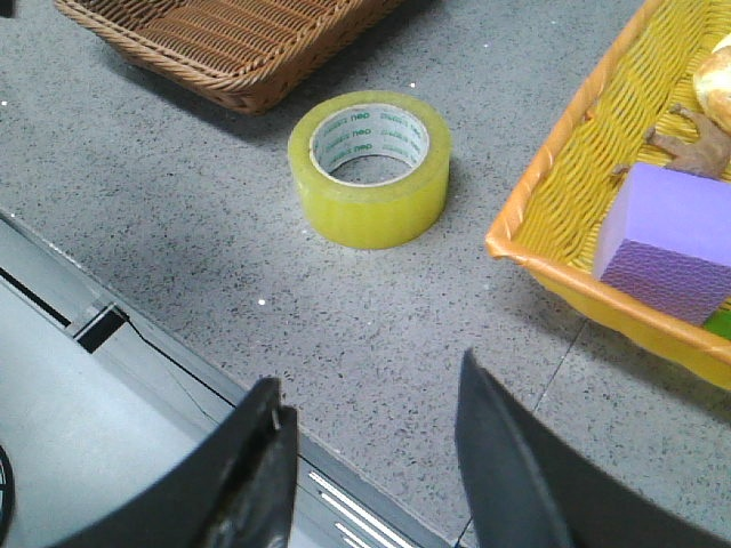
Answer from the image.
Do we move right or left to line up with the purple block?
Right
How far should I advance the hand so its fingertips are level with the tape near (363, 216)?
25.1 cm
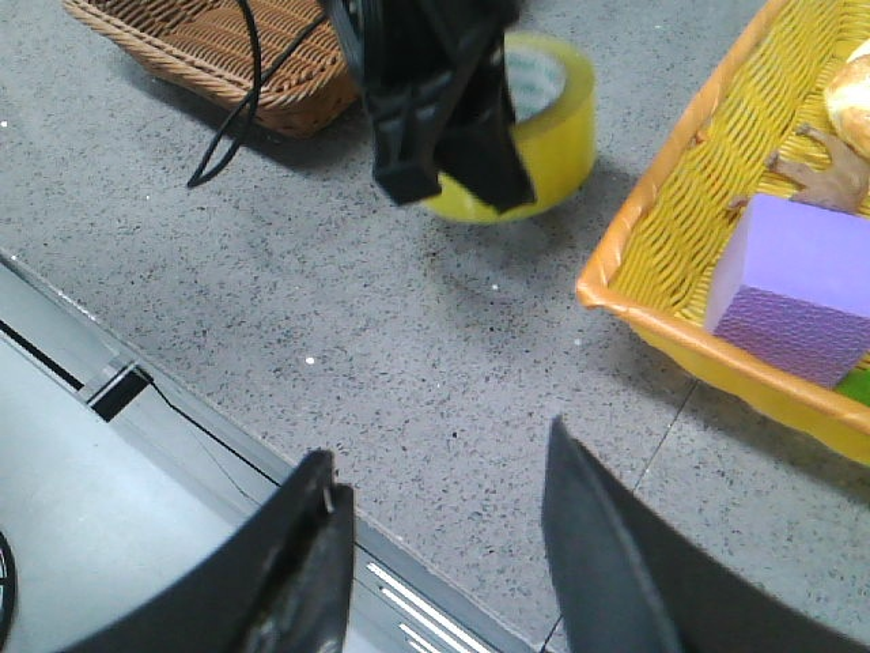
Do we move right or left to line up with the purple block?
Right
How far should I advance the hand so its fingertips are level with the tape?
28.8 cm
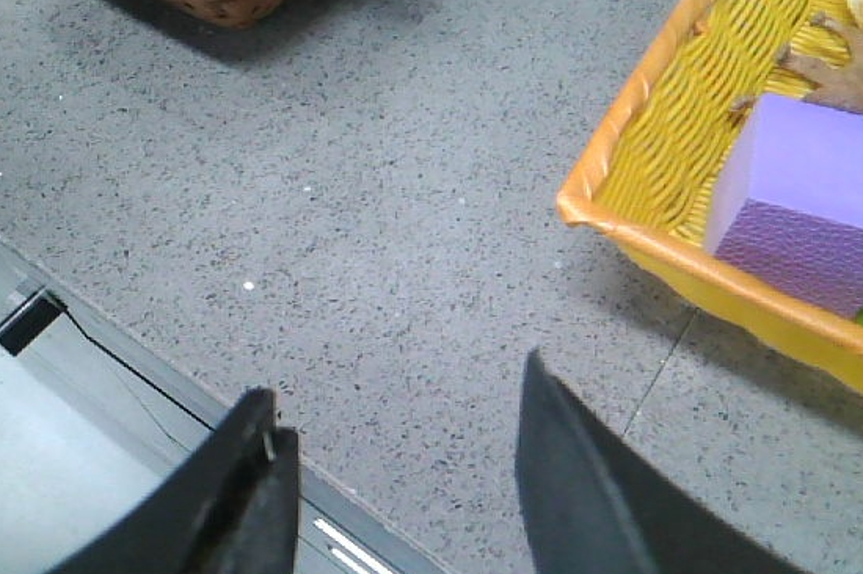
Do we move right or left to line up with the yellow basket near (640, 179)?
Right
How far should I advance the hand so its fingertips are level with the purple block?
16.8 cm
